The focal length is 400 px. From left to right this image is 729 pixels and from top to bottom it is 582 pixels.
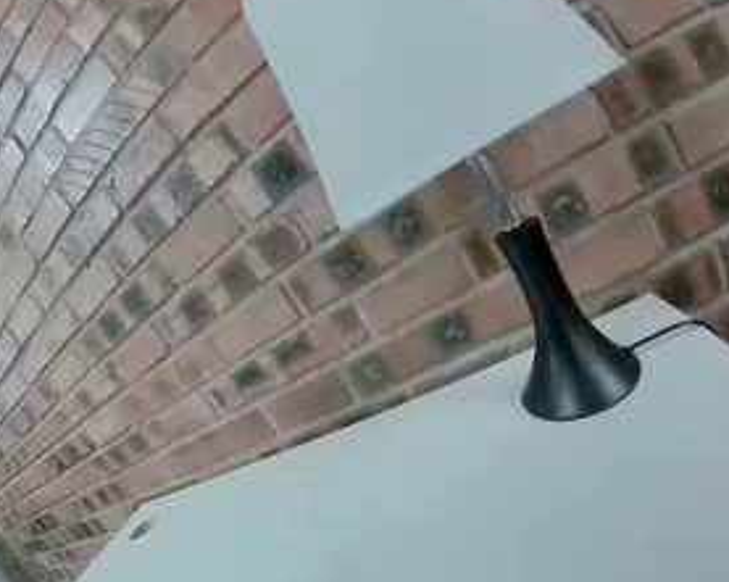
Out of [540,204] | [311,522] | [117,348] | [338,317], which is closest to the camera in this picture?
[311,522]

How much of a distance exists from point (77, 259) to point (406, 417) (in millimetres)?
490

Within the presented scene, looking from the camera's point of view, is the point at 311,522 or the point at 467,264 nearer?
the point at 311,522

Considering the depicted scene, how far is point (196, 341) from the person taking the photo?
487 mm

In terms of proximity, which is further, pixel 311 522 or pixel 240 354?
pixel 240 354

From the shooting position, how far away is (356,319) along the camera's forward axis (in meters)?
0.459

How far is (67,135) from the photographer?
17.17 inches

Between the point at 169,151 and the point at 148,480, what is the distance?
543 mm

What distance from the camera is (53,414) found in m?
0.563

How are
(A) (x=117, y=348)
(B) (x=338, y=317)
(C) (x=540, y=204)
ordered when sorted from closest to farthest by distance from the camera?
1. (C) (x=540, y=204)
2. (B) (x=338, y=317)
3. (A) (x=117, y=348)

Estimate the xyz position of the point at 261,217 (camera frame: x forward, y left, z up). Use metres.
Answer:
(0.443, 0.108, 0.084)

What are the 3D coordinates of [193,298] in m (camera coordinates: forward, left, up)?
(0.475, 0.210, -0.002)

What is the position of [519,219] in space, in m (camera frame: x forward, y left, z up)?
(0.309, -0.111, 0.052)

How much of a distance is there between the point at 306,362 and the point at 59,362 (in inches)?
17.39

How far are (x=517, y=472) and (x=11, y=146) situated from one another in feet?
2.375

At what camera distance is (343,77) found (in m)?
0.231

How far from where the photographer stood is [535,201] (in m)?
0.412

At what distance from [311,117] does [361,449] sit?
0.315m

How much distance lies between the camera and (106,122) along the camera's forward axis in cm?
43.0

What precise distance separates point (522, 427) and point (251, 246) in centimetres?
32.6

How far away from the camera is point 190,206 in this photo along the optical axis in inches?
17.66

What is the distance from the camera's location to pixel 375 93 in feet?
0.731

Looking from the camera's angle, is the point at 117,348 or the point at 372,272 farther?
the point at 117,348
